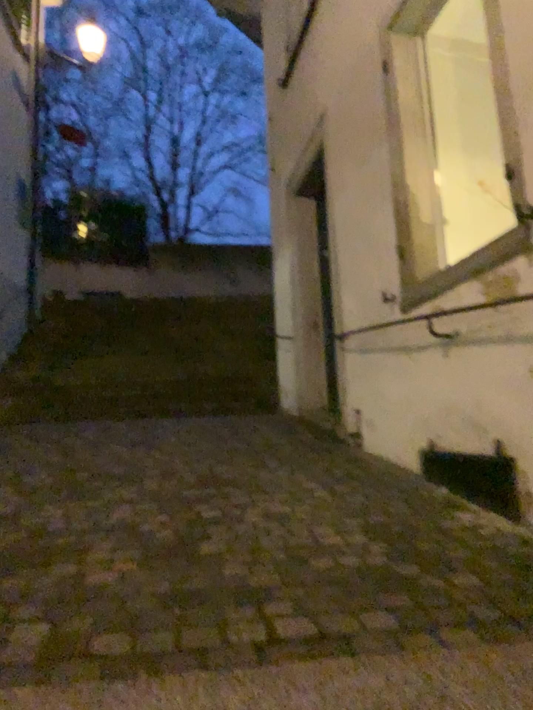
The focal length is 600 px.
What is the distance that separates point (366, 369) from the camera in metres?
4.07

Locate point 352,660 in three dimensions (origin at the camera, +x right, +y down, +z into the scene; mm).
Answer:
(190, 682, 1301)

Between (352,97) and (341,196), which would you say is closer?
(352,97)

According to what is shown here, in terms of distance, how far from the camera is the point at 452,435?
2803mm

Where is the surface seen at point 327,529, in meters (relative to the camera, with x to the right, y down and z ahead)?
(0.24, 0.69, 2.26)

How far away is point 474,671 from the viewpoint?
49.0 inches

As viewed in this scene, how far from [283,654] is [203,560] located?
690mm

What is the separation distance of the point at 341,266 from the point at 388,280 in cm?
78

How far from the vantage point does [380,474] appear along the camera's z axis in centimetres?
332

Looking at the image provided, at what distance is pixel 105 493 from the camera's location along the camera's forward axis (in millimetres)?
2957

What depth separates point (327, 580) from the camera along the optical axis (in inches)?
70.0

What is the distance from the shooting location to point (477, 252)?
256 cm

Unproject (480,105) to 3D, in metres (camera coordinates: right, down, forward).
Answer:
(1.30, -1.46, 3.60)

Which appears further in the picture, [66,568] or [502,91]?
[502,91]

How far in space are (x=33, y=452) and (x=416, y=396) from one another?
115 inches

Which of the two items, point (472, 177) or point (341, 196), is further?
point (341, 196)

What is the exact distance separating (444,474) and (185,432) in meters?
2.58

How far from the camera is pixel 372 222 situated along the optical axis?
3846mm

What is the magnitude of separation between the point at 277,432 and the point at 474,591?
323 centimetres

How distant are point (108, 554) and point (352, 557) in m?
0.84

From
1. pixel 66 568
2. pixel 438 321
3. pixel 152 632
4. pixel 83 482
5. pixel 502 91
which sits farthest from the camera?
pixel 83 482

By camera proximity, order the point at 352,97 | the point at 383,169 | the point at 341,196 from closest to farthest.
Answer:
the point at 383,169 < the point at 352,97 < the point at 341,196

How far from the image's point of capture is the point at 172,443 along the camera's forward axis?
450cm
